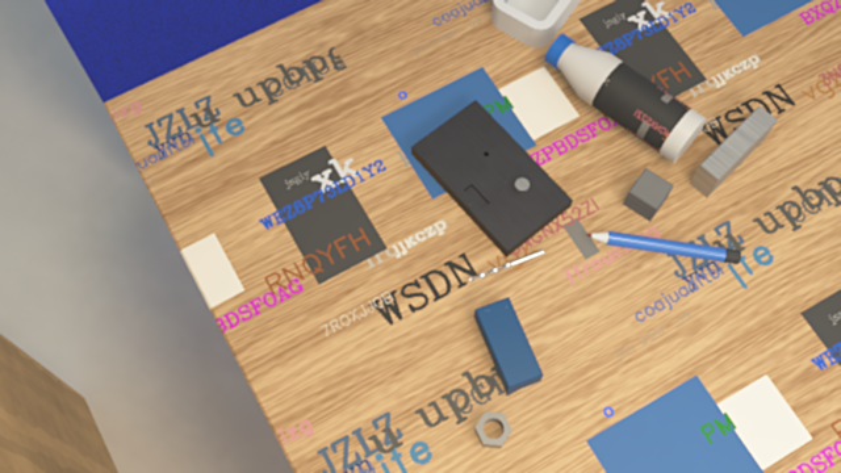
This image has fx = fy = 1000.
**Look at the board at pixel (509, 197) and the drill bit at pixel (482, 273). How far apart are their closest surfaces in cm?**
0.5 cm

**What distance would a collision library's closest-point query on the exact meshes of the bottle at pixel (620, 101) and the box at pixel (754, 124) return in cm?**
2.1 cm

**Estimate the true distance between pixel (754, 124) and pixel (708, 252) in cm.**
12.1 cm

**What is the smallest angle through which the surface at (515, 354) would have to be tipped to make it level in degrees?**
0 deg

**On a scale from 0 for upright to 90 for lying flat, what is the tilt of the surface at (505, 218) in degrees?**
90 deg

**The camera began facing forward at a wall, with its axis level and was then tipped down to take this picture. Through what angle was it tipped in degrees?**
67 deg

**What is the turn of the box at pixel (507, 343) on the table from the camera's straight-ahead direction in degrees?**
21 deg

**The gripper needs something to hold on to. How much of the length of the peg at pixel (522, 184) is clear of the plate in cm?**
0.7 cm

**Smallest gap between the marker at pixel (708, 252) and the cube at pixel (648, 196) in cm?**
1.7 cm

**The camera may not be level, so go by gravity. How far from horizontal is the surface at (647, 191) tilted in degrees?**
1 deg

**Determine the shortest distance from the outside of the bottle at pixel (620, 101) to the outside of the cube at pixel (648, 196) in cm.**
2.4 cm

